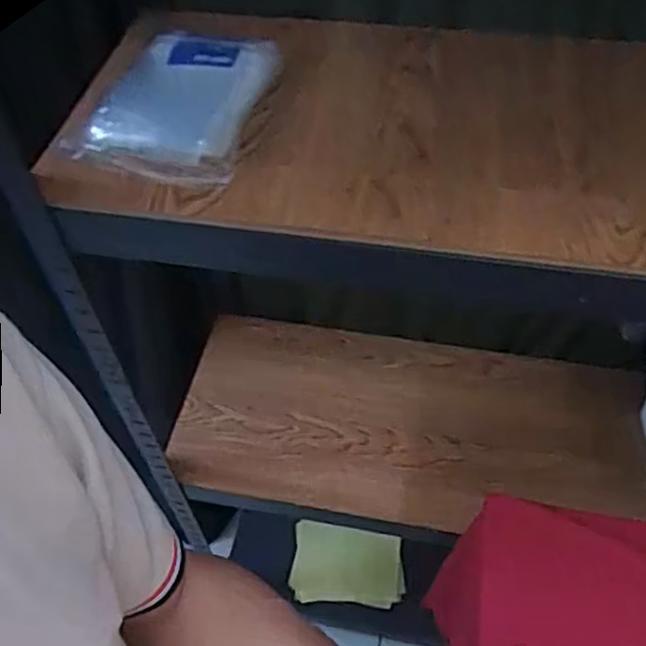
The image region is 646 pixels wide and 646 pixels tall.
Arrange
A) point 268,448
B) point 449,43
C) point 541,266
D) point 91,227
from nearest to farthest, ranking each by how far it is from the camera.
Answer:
point 541,266 < point 91,227 < point 449,43 < point 268,448

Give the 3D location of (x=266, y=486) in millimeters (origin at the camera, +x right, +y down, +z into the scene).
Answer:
(-78, 226, 959)

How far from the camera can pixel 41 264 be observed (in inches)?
24.23

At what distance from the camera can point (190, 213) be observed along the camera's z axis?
1.775ft

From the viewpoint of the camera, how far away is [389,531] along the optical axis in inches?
36.34

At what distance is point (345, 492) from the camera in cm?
94.4

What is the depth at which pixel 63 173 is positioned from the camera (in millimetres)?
570

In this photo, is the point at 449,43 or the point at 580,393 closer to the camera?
the point at 449,43

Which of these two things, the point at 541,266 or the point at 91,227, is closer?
the point at 541,266

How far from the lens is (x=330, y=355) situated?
43.08 inches

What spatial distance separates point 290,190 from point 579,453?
2.080 ft

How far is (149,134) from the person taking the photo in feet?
1.887

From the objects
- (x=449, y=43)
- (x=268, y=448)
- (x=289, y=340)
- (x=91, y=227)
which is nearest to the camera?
(x=91, y=227)

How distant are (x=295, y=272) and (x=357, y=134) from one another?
0.126 metres

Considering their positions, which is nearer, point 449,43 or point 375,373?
point 449,43

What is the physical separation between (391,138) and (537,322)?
0.495m

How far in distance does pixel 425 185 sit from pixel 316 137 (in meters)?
0.098

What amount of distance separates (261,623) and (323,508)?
1.734 feet

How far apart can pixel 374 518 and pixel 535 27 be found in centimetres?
61.4

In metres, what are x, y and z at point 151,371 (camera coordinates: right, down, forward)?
(-0.249, 0.070, 1.004)

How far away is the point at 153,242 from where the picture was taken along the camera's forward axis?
56.9 centimetres

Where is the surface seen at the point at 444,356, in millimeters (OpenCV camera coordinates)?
(188, 52, 1075)

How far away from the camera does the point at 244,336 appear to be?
1141mm
